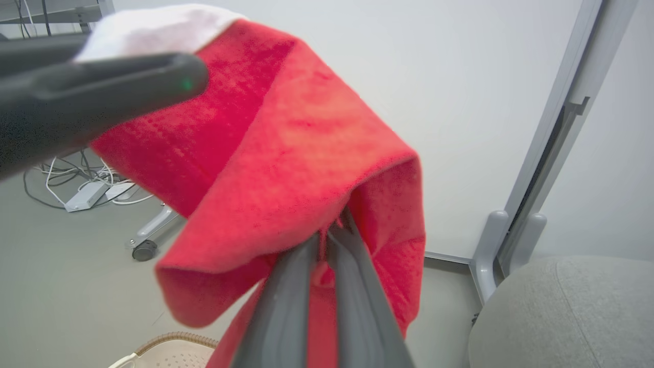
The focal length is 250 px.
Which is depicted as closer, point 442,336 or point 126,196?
point 442,336

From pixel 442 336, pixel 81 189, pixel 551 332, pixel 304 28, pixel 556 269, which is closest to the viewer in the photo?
pixel 551 332

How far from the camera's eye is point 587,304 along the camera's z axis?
25.3cm

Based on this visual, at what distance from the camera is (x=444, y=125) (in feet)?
1.677

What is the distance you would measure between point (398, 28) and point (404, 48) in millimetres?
36

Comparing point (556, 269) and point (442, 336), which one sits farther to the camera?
point (442, 336)

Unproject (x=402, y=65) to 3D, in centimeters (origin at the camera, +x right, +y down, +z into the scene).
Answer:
(15.1, -22.6, 48.0)

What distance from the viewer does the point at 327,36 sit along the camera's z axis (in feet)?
1.611

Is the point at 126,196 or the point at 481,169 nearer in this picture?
the point at 481,169

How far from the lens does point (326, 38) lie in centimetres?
49.3

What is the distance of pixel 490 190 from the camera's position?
1.803ft

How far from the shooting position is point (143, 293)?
64.6 cm

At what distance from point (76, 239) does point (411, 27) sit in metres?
1.177

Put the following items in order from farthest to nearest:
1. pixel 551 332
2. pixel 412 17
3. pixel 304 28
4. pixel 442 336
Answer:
1. pixel 442 336
2. pixel 304 28
3. pixel 412 17
4. pixel 551 332

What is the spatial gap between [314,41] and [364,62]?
0.110 meters

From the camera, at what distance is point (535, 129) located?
1.540 ft

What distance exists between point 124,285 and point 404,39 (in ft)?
2.997

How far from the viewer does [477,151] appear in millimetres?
517

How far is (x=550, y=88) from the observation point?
43.2 centimetres

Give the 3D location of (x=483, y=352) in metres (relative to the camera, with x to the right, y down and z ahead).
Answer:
(0.237, 0.256, 0.362)

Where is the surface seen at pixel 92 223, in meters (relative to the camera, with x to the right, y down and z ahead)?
(-0.864, 0.153, 0.894)

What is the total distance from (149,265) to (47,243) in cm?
43.6

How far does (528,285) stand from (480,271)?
330 millimetres
